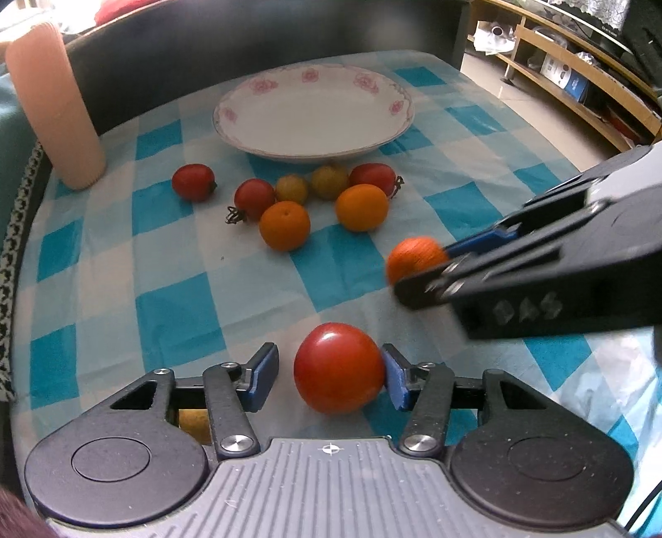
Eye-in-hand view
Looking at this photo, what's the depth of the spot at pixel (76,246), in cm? 20.4 cm
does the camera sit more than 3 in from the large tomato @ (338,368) Yes
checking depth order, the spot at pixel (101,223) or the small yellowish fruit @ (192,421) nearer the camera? The small yellowish fruit @ (192,421)
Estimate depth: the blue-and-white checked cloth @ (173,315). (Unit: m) 0.177 m
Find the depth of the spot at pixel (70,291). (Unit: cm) 18.0 cm
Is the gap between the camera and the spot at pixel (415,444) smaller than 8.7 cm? Yes
